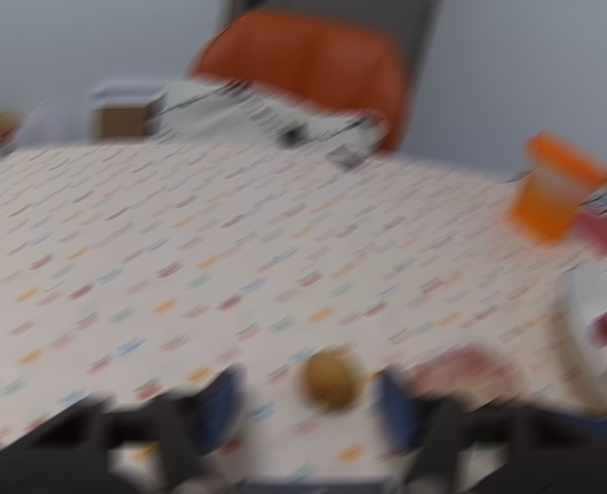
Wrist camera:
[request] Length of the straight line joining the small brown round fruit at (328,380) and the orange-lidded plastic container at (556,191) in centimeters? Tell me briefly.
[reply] Roughly 34.6 cm.
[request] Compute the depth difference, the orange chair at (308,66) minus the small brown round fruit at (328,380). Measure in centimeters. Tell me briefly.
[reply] 65.7 cm behind.
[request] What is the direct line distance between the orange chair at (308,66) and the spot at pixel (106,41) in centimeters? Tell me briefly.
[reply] Close to 94.5 cm.
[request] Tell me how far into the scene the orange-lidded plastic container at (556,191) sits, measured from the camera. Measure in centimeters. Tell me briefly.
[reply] Roughly 35.3 cm from the viewpoint.
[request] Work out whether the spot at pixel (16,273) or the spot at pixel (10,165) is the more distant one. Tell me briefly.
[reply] The spot at pixel (10,165), I'd say.
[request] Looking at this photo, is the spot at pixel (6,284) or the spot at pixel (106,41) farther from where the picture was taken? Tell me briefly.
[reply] The spot at pixel (106,41), by depth.
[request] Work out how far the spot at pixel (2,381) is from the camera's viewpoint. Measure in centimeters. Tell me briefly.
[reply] 13.5 cm or so.
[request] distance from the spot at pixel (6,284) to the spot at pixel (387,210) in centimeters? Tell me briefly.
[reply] Looks like 30.7 cm.
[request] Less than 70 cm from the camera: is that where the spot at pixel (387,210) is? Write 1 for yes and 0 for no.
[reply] 1
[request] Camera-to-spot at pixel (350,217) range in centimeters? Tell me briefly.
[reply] The camera is 32.1 cm from the spot at pixel (350,217).
